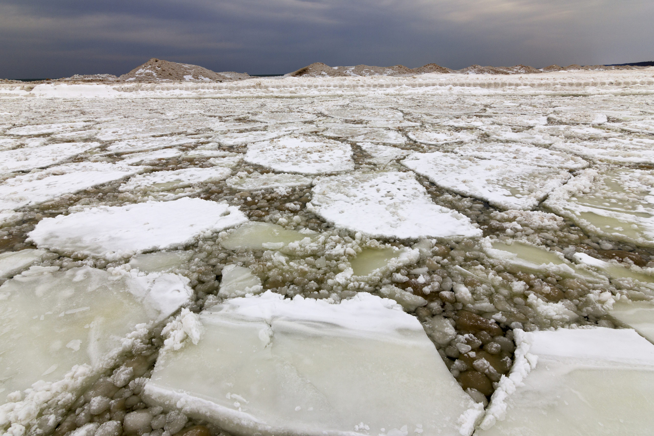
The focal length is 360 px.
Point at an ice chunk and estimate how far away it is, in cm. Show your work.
Pixel: (135, 227)
Edge pixels: (31, 239), (244, 215)
Span in the image = sqrt((244 - 31)^2 + (239 - 215)^2) = 214 px
Physical span ≈ 205.0 cm
Distance from the camera = focal length * physical span / span in the image = 360 * 205.0 / 214 = 344.9 cm
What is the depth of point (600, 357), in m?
2.047
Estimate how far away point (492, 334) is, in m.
2.226
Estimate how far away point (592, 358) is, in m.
2.045
